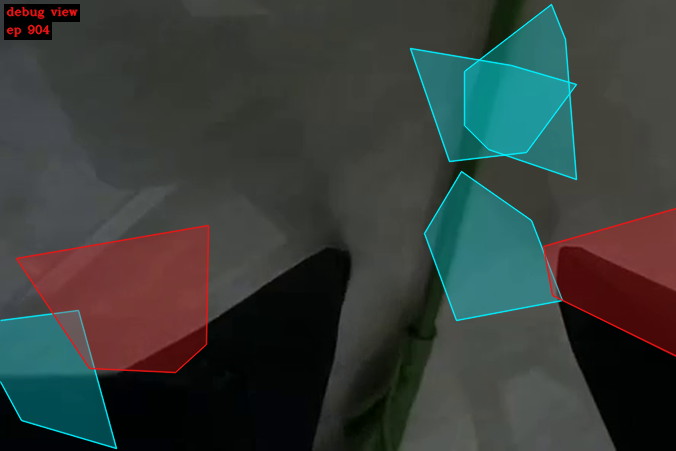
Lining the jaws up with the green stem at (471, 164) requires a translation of 0.4 centimetres to the right and 2.2 centimetres up.
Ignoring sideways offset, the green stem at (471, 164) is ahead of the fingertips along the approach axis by 0.5 centimetres.
